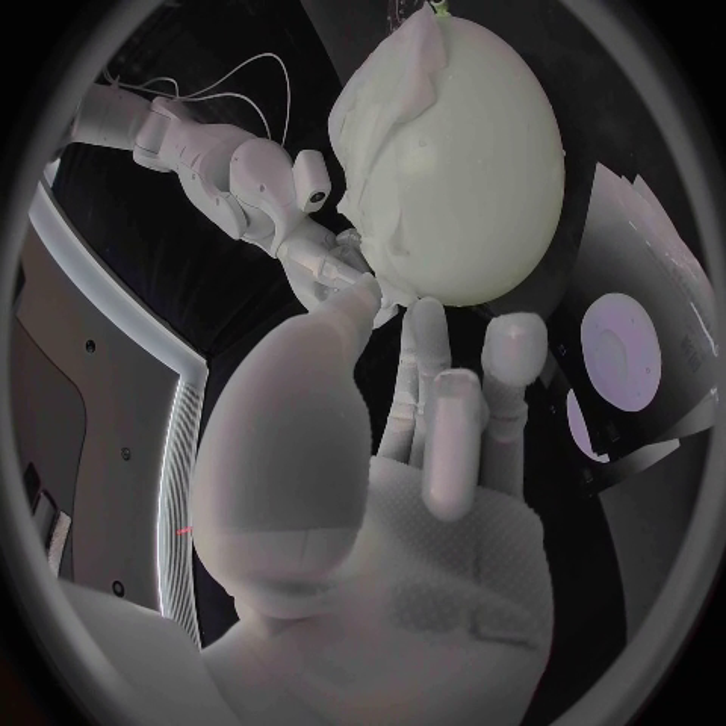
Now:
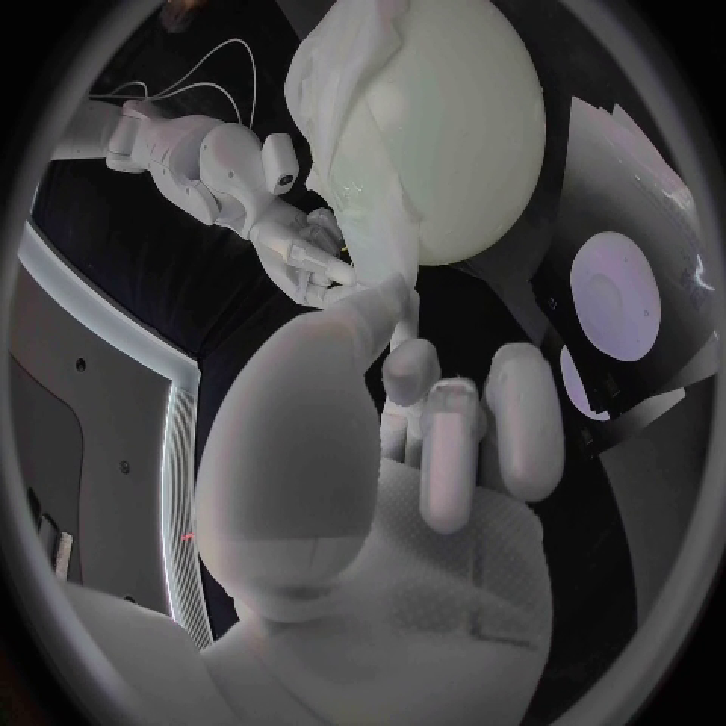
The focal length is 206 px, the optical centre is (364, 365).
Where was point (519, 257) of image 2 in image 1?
[534, 303]
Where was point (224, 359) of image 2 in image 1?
[233, 361]
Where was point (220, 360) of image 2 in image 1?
[228, 361]
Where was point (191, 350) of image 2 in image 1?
[201, 347]
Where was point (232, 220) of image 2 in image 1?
[260, 237]
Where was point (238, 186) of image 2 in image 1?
[268, 201]
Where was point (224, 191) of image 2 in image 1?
[254, 205]
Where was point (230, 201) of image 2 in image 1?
[260, 217]
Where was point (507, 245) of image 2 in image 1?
[523, 290]
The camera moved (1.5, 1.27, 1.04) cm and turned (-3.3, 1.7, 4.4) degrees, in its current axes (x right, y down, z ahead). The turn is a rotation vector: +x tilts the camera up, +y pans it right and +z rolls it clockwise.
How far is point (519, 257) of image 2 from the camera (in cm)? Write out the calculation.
Same point in image 1: (534, 303)
Lens distortion: too large to triangulate
Depth ≈ 18.4 cm
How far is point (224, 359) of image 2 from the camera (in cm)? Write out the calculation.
Same point in image 1: (233, 361)
Lens distortion: too large to triangulate
Depth ≈ 140.3 cm
